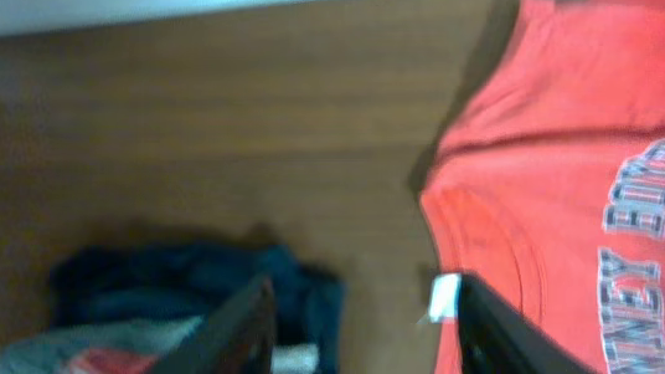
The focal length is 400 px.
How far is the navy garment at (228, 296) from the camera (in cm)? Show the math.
Actual size ≈ 25.7 cm
Edge pixels: (58, 266), (339, 316)
Size in pixels = √((339 − 58)² + (316 − 266)²) = 285 px
Distance = focal length × actual size ÷ size in pixels = 400 × 25.7 ÷ 285 = 36.1 cm
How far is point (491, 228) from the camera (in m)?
0.341
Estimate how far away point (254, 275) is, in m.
0.340
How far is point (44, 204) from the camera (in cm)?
40.5
